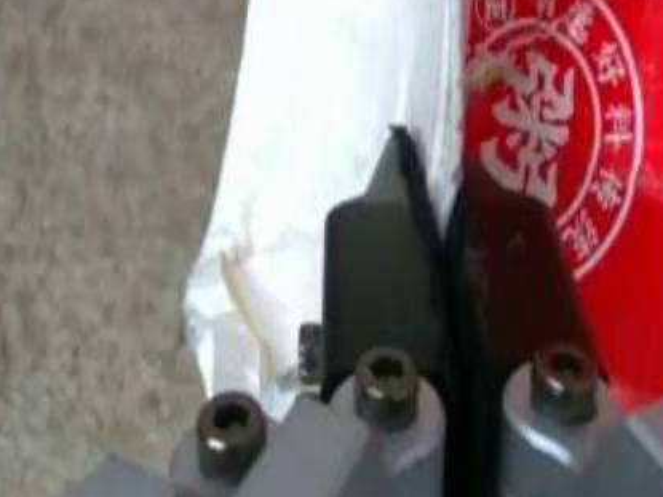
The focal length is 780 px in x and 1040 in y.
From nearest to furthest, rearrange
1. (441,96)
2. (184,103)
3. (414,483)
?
(414,483)
(441,96)
(184,103)

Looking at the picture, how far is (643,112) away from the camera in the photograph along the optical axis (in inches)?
4.89

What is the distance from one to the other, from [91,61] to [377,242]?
0.10 meters

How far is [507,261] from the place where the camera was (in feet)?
0.36

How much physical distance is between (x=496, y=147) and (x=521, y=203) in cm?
1.7

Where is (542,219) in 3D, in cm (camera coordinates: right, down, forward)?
(3.2, -0.3, 11.7)

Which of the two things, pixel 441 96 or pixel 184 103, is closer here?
pixel 441 96

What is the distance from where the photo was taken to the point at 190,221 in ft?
0.56

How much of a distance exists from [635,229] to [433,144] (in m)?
0.03

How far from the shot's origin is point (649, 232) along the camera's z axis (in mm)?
124

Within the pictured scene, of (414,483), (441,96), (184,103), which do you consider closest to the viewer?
(414,483)

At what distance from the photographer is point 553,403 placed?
3.51 inches

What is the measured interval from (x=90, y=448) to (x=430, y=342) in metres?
0.11

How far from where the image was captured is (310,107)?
0.481 ft

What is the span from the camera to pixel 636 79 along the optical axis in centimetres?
12.5

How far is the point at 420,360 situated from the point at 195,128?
0.09 m

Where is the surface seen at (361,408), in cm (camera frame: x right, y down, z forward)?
(0.3, 1.4, 9.1)

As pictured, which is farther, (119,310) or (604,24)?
(119,310)

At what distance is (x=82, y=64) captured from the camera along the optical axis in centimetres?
18.8

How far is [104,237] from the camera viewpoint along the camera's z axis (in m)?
0.18

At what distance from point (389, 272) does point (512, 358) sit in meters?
0.02

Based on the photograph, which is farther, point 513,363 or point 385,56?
point 385,56

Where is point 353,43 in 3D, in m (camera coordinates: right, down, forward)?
(0.004, -0.028, 0.141)
